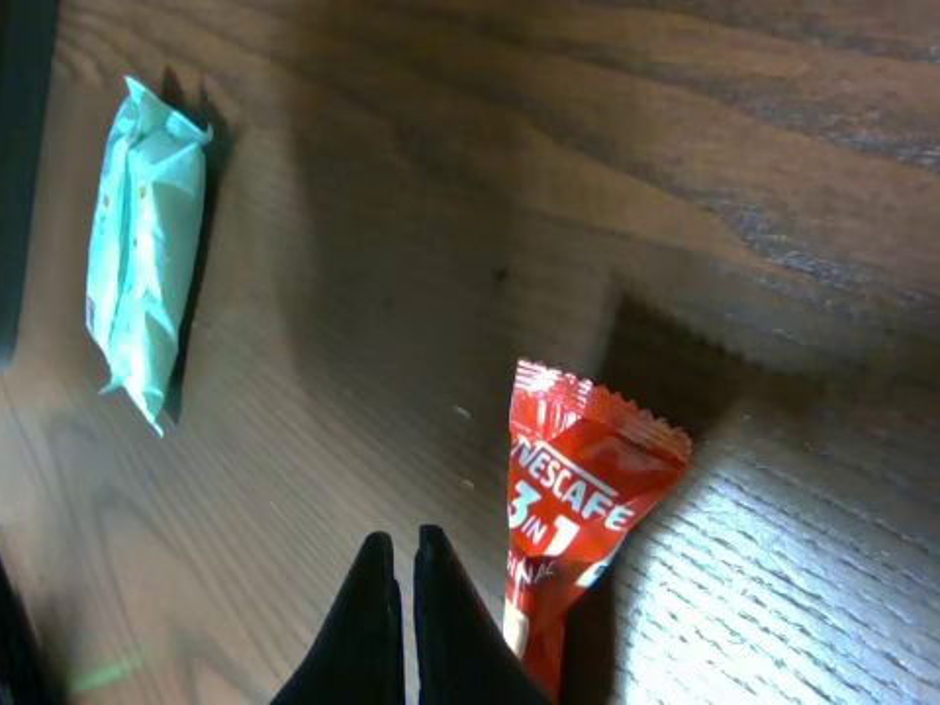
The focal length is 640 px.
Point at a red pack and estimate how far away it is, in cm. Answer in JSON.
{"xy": [598, 457], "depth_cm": 11.2}
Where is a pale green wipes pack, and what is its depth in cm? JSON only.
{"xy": [149, 202], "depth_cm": 23.2}
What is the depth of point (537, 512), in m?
0.12
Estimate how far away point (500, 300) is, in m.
0.15
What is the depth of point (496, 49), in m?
0.15
